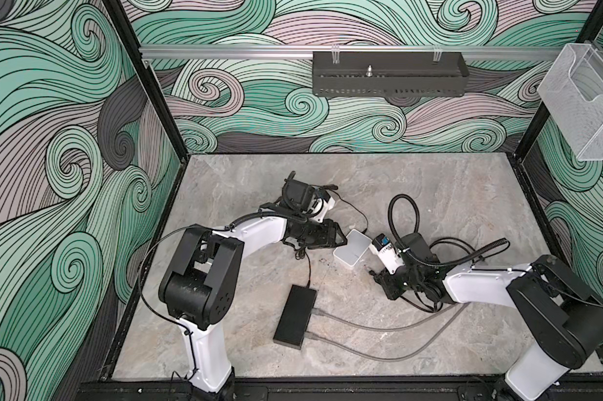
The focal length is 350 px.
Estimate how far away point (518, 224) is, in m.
1.07
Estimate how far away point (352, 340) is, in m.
0.84
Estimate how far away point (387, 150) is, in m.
1.28
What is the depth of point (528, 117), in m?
1.18
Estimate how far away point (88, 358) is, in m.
0.81
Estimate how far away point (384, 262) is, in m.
0.85
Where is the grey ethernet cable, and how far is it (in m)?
(319, 312), 0.873 m
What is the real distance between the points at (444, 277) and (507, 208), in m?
0.56
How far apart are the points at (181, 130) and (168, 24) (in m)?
0.37
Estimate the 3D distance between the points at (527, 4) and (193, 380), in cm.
113.2
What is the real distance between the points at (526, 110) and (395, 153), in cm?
45.0
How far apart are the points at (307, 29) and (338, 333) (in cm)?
79.1
